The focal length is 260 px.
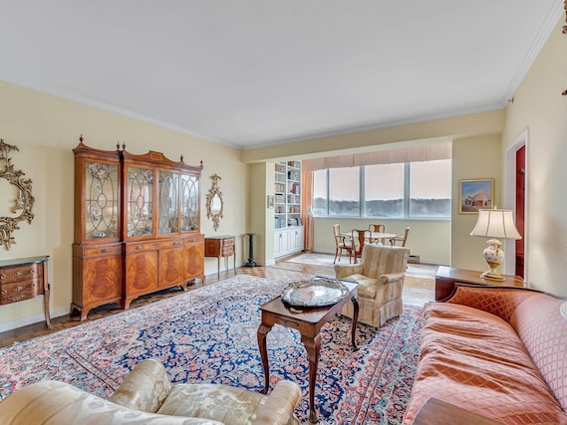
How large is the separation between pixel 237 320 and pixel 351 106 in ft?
10.4

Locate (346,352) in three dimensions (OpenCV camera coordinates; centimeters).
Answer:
(58, 130, 243)

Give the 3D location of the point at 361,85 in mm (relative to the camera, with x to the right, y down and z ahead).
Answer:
(888, -1466, 3020)

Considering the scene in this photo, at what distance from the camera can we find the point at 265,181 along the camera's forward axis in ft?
19.8

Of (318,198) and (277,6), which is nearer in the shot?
(277,6)

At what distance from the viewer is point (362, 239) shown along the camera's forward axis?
5491 mm

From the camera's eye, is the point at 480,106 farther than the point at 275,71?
Yes

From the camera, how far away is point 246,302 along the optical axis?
368cm

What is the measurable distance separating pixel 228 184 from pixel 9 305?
3.77 m

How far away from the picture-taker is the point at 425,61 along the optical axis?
2.56m

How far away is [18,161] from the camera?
113 inches

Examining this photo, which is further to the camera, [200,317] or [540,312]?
[200,317]

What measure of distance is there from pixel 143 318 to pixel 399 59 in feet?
13.0

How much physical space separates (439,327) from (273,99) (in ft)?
9.92

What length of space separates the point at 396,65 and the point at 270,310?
102 inches

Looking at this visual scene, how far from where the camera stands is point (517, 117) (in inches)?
118

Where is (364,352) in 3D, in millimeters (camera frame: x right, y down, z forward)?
(741, 1295, 2428)

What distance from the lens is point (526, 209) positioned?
2641mm

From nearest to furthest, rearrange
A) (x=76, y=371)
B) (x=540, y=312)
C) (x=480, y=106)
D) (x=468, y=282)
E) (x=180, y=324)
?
1. (x=540, y=312)
2. (x=76, y=371)
3. (x=468, y=282)
4. (x=180, y=324)
5. (x=480, y=106)

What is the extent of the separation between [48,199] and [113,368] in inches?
88.8

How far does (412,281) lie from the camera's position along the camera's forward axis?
4954 mm

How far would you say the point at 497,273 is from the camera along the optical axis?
8.68 feet

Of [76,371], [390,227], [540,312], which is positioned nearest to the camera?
[540,312]
